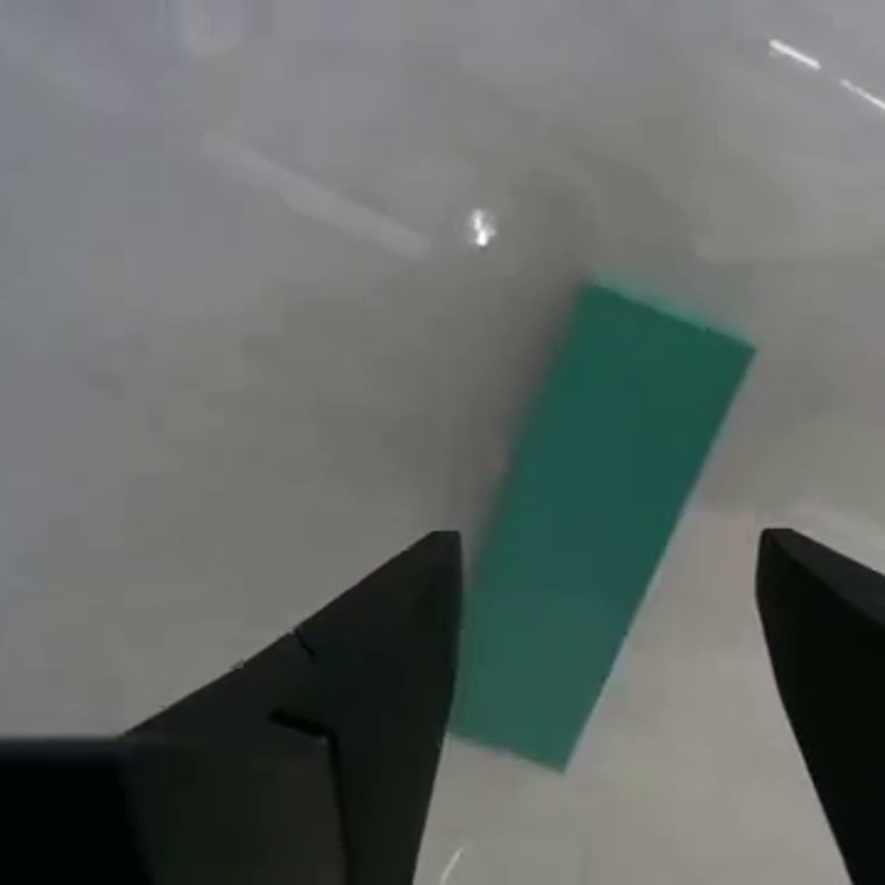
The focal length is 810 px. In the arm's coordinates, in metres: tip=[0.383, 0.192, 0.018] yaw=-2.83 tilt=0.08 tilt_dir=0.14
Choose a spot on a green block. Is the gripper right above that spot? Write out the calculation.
Green block: at (647, 369)
Going straight down, the gripper lands at: (631, 543)
Error right in the picture: about 0.001 m
Error up in the picture: about 0.026 m
Picture right, in the arm's axes = (cos(yaw), sin(yaw)) = (cos(-2.83), sin(-2.83)) = (-0.952, -0.307)
Picture up, in the arm's axes = (-sin(yaw), cos(yaw)) = (0.307, -0.952)
Move = error right * picture right + error up * picture up = 0.001 * (-0.952, -0.307) + 0.026 * (0.307, -0.952) = (0.007, -0.025) m
New position = tip + move = (0.383, 0.192) + (0.007, -0.025) = (0.390, 0.167) m
Distance to move = sqrt(0.007^2 + (-0.025)^2) = 0.026 m
Lined up (within 0.02 m)? 0.026 >= 0.02, so no
